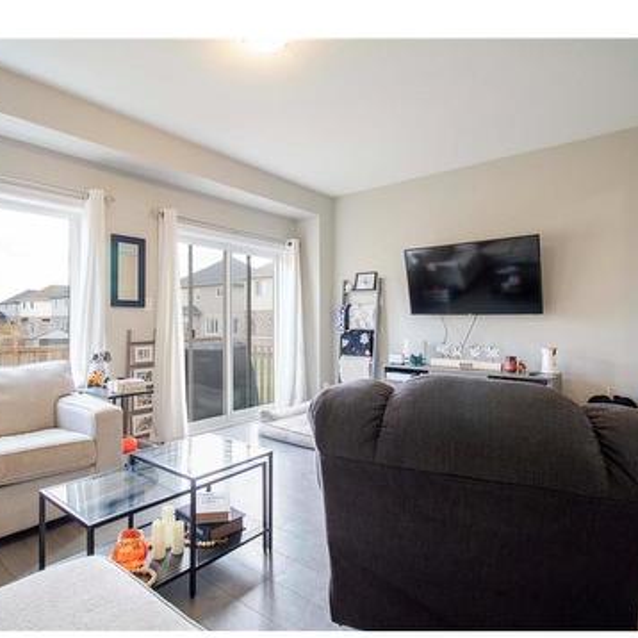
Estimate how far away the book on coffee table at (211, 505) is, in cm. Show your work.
Endpoints: (195, 507), (231, 507)
True span ≈ 16.5 cm
Span in the image = 231 - 195 = 36 px
Focal length ≈ 420 px
Distance = focal length · true span / span in the image = 420 · 16.5 / 36 = 192.5 cm
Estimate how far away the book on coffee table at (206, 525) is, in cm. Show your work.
Endpoints: (177, 513), (245, 515)
True span ≈ 31.2 cm
Span in the image = √((245 - 177)² + (515 - 513)²) = 68 px
Distance = focal length · true span / span in the image = 420 · 31.2 / 68 = 192.7 cm
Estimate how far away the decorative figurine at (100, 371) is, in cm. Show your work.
Endpoints: (101, 350), (97, 387)
True span ≈ 27.8 cm
Span in the image = √((101 - 97)² + (387 - 350)²) = 37 px
Distance = focal length · true span / span in the image = 420 · 27.8 / 37 = 315.6 cm
